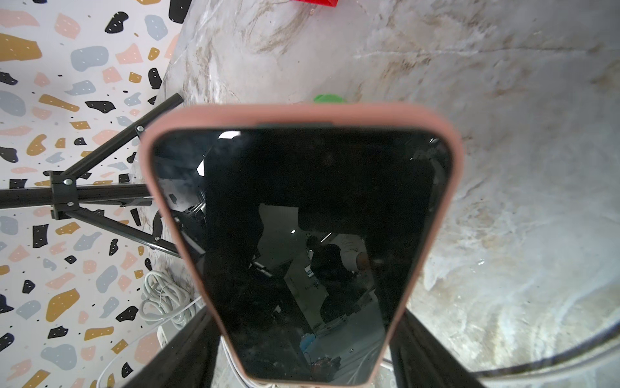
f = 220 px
Report the depth value at the point at [270, 30]. Spell it out.
ten inches

Determine whether the point at [55, 167] or the point at [209, 80] is closer to the camera.
the point at [209, 80]

is the point at [534, 323] further away than 4 inches from cam
yes

Depth difference? the point at [190, 297] vs. the point at [532, 366]. Spell it out.
twelve inches

Compute the depth of the point at [325, 58] in camera coordinates. Spell it out.
eight inches

What's the straight distance from the point at [532, 366] over to the point at [209, 80]? Spell it out.
seventeen inches

